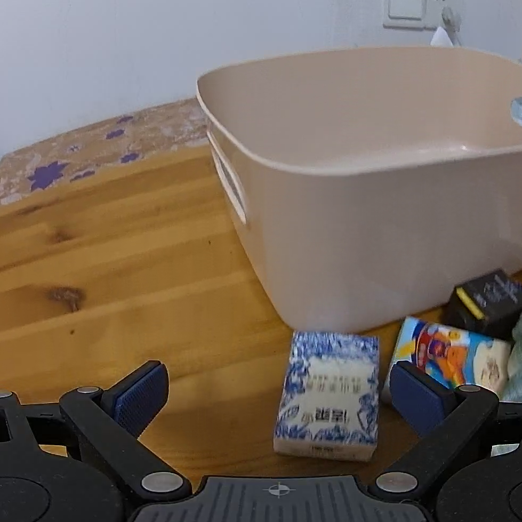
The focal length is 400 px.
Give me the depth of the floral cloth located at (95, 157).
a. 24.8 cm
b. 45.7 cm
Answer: b
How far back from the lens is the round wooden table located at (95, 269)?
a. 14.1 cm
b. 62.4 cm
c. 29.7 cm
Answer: c
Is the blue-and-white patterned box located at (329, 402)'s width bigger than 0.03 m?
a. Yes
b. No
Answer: a
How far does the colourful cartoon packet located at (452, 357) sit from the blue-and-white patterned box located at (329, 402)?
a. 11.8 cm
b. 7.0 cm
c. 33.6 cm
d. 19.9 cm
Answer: b
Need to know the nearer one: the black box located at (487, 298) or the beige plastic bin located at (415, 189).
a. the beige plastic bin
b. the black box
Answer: a
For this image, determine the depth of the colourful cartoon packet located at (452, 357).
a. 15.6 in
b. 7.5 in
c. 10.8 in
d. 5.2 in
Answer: b
